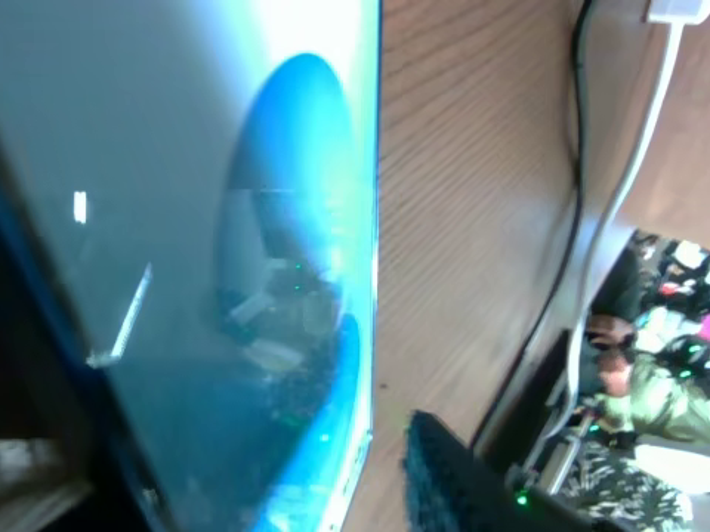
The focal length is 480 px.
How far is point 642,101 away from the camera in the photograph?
358 millimetres

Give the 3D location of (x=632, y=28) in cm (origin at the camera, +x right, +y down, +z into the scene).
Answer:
(14.4, -12.4, 26.4)

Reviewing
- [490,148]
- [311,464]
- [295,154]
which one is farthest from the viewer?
[490,148]

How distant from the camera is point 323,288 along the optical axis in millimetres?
93

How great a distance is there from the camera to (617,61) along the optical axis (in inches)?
10.34

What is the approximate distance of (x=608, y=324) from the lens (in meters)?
1.85

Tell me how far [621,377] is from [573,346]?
140.5cm

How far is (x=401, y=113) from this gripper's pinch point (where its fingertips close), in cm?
7.3

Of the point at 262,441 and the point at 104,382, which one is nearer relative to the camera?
the point at 104,382

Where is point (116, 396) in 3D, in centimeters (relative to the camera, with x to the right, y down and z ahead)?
(-3.1, 1.7, 6.0)

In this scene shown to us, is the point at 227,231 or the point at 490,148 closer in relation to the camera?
the point at 227,231

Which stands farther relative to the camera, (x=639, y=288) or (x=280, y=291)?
(x=639, y=288)

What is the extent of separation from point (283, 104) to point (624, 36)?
251 mm

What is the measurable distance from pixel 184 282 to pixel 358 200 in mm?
43

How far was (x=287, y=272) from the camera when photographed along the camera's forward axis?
0.08m

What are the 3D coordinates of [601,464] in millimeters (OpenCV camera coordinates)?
(802, 653, 1644)

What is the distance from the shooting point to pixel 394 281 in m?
0.14

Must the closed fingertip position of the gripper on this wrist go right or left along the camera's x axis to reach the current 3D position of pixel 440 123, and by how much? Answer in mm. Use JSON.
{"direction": "right", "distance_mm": 32}

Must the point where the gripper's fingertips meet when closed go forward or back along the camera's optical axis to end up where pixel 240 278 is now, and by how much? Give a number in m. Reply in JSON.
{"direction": "back", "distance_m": 0.021}

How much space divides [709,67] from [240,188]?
0.76 m

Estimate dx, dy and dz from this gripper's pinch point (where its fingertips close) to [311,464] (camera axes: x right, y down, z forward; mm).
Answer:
(0, 8, 6)

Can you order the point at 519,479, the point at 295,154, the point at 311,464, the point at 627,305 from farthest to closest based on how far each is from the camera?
1. the point at 627,305
2. the point at 519,479
3. the point at 311,464
4. the point at 295,154

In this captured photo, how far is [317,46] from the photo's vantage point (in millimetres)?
73

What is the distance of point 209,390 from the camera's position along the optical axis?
73 millimetres

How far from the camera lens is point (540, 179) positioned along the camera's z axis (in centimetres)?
23.2

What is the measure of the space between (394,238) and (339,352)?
40 millimetres

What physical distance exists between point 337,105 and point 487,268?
147 millimetres
